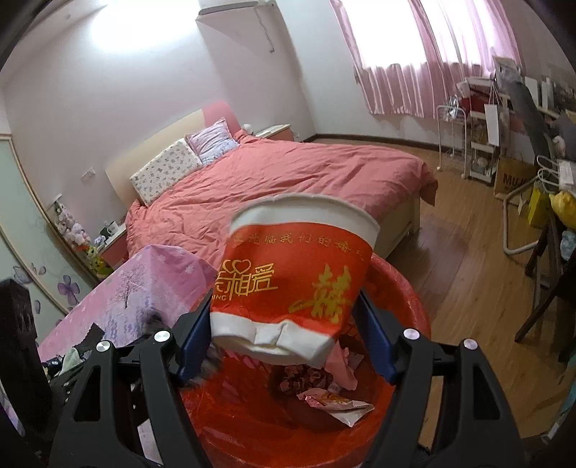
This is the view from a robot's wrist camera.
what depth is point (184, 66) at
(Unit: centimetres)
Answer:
169.1cm, roughly.
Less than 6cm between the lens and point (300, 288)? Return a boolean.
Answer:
False
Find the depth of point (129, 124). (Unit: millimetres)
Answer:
Somewhere near 1612mm.
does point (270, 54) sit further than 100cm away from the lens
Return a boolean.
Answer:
True
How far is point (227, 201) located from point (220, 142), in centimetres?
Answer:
Looks like 121.7cm.
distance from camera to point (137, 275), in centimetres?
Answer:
Point (137, 275) sits about 35.4cm away.
